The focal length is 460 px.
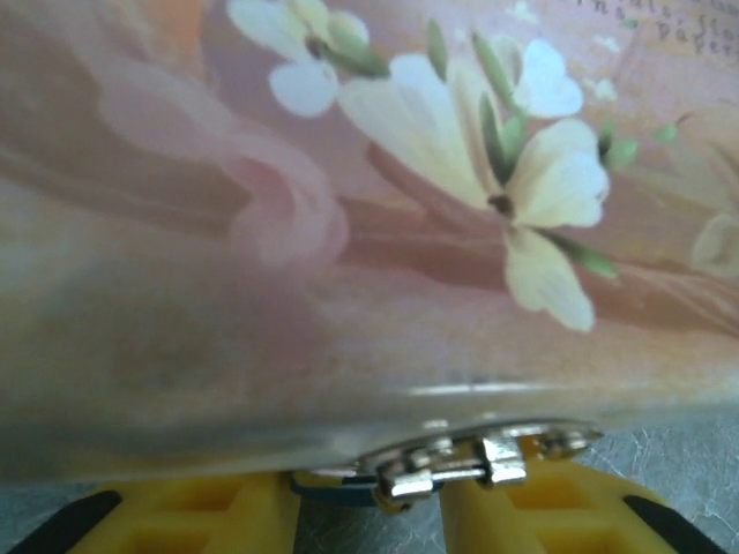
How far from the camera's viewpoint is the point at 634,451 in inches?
5.53

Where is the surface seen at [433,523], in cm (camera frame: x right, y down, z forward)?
(1.7, 6.0, 11.1)

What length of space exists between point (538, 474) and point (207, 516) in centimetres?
4.9

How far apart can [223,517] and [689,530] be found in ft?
0.192

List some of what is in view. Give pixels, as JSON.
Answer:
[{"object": "padlock", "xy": [336, 495]}]

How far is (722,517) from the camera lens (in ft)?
0.472

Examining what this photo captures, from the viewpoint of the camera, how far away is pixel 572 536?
0.058 meters

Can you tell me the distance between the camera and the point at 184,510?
0.062m

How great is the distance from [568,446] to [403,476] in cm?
2.0

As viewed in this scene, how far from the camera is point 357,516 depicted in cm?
10.5

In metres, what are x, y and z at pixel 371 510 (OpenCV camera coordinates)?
(0.002, 0.055, 0.106)

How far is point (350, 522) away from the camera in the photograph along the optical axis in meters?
0.104

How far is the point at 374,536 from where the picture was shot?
0.105m

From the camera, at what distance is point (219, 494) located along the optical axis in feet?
0.228
